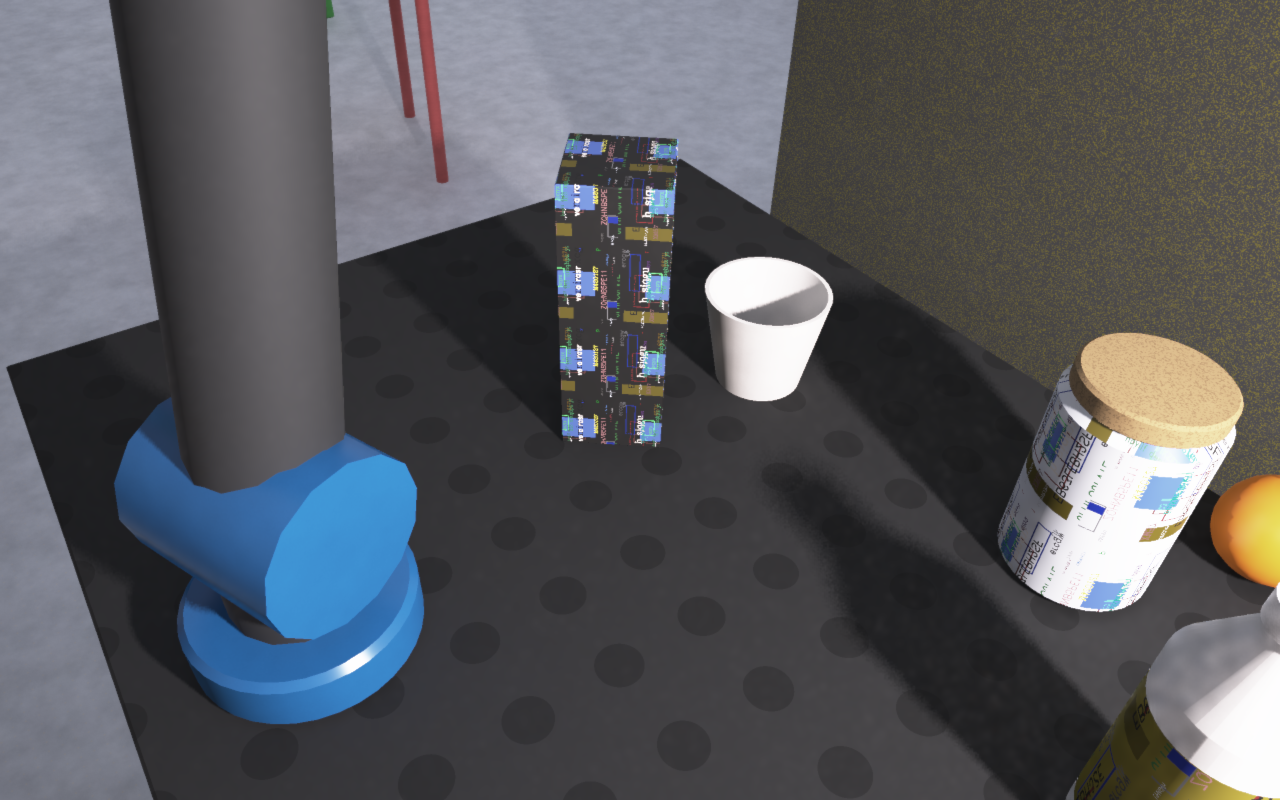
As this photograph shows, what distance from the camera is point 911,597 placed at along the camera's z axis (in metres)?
0.56

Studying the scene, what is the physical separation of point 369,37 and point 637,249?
2690mm

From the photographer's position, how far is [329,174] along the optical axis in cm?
37.4

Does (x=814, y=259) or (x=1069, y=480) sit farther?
(x=814, y=259)

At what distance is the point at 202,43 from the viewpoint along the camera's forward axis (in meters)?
0.32

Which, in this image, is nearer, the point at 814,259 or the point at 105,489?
the point at 105,489

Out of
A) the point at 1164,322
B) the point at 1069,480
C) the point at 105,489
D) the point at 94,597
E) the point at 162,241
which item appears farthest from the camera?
the point at 1164,322

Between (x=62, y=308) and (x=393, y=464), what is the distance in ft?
5.42

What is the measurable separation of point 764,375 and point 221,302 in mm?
392

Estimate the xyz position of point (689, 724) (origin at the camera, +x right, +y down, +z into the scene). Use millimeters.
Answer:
(26, 169, 488)

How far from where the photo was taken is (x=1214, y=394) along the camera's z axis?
477 mm

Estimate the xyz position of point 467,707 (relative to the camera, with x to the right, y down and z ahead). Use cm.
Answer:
(-9.0, 16.1, 49.2)

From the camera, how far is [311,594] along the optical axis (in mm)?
432

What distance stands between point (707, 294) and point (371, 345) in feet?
0.87

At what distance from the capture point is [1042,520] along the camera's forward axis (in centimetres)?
53.0

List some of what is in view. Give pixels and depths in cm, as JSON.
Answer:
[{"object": "box", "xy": [614, 284], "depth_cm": 56.2}, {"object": "cup", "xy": [770, 302], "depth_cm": 71.1}]

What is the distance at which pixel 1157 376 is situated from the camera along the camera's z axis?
0.49m

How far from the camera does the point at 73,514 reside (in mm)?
585
